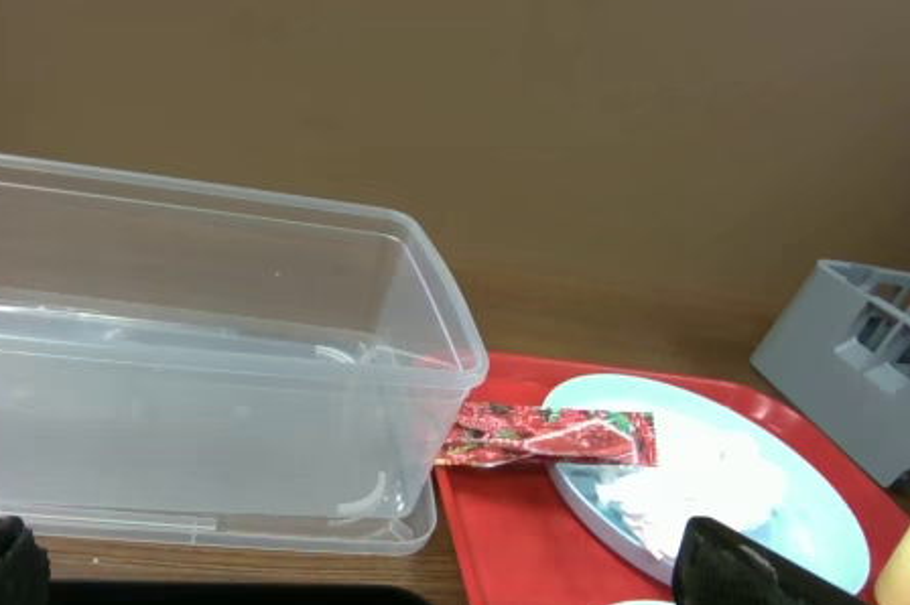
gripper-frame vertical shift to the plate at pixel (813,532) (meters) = down: 0.20
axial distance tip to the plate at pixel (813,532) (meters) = 0.21
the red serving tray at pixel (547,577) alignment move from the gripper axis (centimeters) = right: 9, down: 18
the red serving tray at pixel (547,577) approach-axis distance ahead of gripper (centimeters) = 16
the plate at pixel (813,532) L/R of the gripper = right
